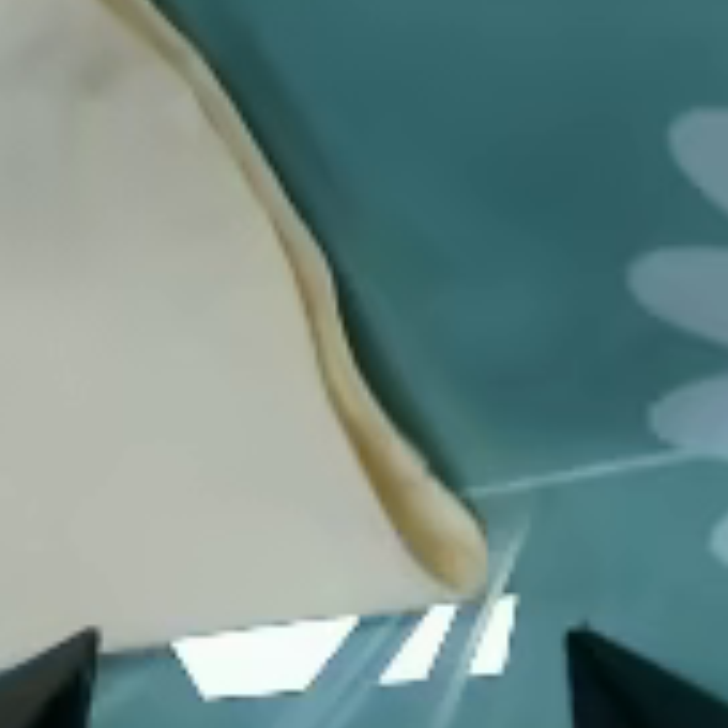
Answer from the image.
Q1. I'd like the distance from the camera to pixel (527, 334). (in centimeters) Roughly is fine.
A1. 19 cm

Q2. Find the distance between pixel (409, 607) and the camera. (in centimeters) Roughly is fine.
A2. 23 cm

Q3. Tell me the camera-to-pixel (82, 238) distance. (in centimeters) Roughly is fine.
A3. 23 cm

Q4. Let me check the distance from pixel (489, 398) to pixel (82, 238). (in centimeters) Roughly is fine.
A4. 8 cm

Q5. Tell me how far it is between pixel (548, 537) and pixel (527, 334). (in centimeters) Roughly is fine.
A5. 4 cm

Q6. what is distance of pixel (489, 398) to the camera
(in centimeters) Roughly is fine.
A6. 20 cm

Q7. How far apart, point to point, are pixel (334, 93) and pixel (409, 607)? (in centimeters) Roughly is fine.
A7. 10 cm

